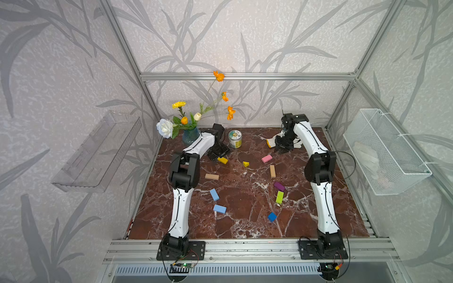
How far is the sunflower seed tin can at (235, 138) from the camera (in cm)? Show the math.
Actual size ≈ 12.3 cm
Endpoints: (235, 129), (235, 148)
Size in pixels = 148 - 129 = 19 px
Focal length ≈ 170 px
Depth = focal length × actual size / size in pixels = 170 × 12.3 / 19 = 110.1 cm
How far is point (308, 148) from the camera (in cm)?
70.2
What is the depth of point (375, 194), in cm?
71.2
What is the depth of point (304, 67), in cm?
95.1
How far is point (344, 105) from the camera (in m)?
1.092
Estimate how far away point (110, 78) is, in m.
0.776
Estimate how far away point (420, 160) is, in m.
0.614
